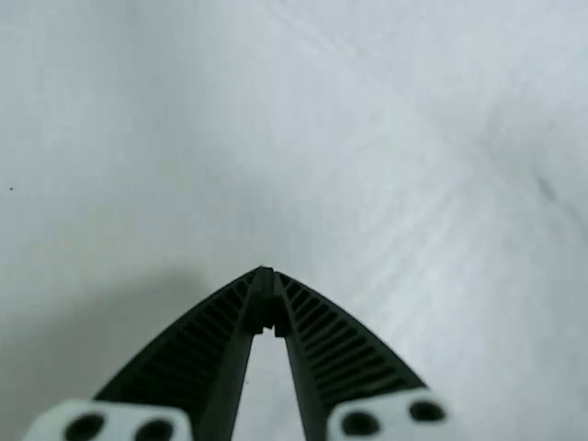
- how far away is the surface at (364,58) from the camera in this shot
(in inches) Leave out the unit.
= 6.7
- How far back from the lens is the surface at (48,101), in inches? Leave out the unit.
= 6.4
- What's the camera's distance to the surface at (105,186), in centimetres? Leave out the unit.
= 15.5
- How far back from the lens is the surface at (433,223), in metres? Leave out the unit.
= 0.156
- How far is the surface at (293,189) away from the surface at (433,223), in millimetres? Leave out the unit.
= 54
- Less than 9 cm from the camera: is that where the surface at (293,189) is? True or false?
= false
